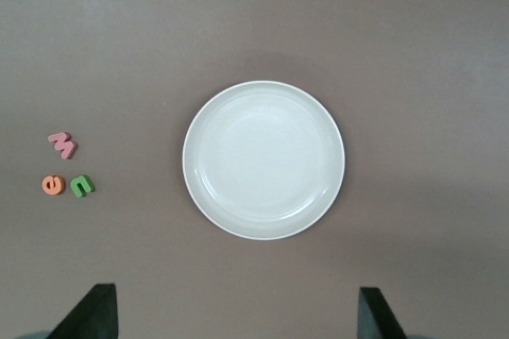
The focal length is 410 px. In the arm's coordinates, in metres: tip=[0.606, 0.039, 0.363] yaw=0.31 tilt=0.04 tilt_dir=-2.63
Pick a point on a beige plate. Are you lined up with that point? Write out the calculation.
Beige plate: at (264, 159)
Going straight down, the gripper lands at: (269, 158)
Error right in the image ≈ -0.006 m
Error up in the image ≈ -0.002 m
Image right, in the arm's axes = (cos(yaw), sin(yaw)) = (cos(0.31), sin(0.31)) = (0.952, 0.305)
Image up, in the arm's axes = (-sin(yaw), cos(yaw)) = (-0.305, 0.952)
Move = error right * image right + error up * image up = -0.006 * (0.952, 0.305) + (-0.002) * (-0.305, 0.952) = (-0.005, -0.004) m
Target = tip + move = (0.606, 0.039) + (-0.005, -0.004) = (0.601, 0.035) m
Length of the move = sqrt((-0.005)^2 + (-0.004)^2) = 0.006 m
Lined up (within 0.02 m)? 0.006 < 0.02, so yes
